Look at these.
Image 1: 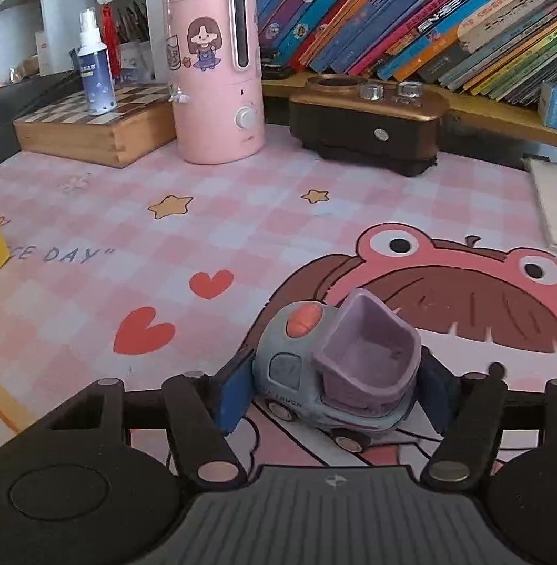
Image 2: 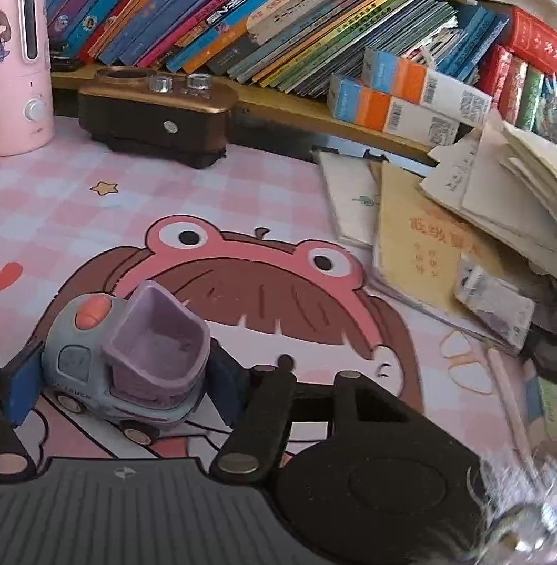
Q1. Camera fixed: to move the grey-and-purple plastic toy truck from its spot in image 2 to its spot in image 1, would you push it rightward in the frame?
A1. yes

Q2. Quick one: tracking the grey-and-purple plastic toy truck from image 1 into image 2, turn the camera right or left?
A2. left

